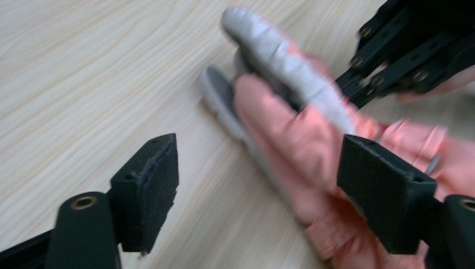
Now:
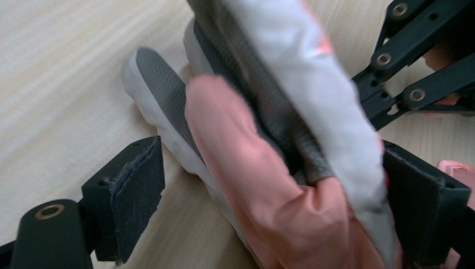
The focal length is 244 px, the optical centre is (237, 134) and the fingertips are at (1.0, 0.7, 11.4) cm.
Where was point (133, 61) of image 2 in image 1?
[204, 73]
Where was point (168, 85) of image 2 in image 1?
[224, 86]
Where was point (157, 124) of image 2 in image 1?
[218, 110]
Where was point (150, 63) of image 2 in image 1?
[214, 74]
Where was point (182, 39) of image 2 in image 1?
[232, 61]
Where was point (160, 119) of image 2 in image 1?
[220, 106]
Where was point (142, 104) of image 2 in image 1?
[209, 98]
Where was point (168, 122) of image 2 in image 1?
[225, 109]
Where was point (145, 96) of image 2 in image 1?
[211, 93]
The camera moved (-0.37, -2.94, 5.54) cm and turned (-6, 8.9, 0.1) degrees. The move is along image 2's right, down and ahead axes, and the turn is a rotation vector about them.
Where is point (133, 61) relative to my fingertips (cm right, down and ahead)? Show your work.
Same point in image 1: (204, 73)
Lens distortion: small
With the camera's turn undone = (204, 73) rotated by (6, -8.9, -0.1) degrees = (162, 42)
Shift in x = 162 - 133 = 29 px
Pixels from centre = 162 - 237 = -75 px
Depth = (focal length * move right - pixels from centre * move ahead) / shift = (244 * (-0.37) - (-75) * 5.54) / 29 = (-90.28 - (-415.5)) / 29 = 325.22 / 29 = 11.2 cm
Right of the camera = (x - centre x) * depth / focal length = (133 - 237) * 11.2 / 244 = -4.8 cm
Down from the camera = (y - centre y) * depth / focal length = (61 - 134) * 11.2 / 244 = -3.4 cm
From the fingertips = (right, down, depth) - fingertips = (-4.8, -3.4, 11.2) - (1.0, 0.7, 11.4) = (-5.8, -4.1, -0.2) cm
If I closed now, would that point be between the fingertips? no
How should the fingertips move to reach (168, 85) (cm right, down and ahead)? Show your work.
Same point in image 1: (224, 86)
Lens distortion: small
With the camera's turn undone = (224, 86) rotated by (6, -8.9, -0.1) degrees = (184, 57)
Shift in y = 57 - 85 = -28 px
Pixels from centre = 57 - 134 = -77 px
Depth = (focal length * move down - pixels from centre * move ahead) / shift = (244 * (-2.94) - (-77) * 5.54) / (-28) = (-717.36 - (-426.58)) / (-28) = -290.78 / (-28) = 10.4 cm
Right of the camera = (x - centre x) * depth / focal length = (168 - 237) * 10.4 / 244 = -2.9 cm
Down from the camera = (y - centre y) * depth / focal length = (85 - 134) * 10.4 / 244 = -2.1 cm
From the fingertips = (right, down, depth) - fingertips = (-2.9, -2.1, 10.4) - (1.0, 0.7, 11.4) = (-3.9, -2.8, -1.0) cm
If I closed now, would that point be between the fingertips? no
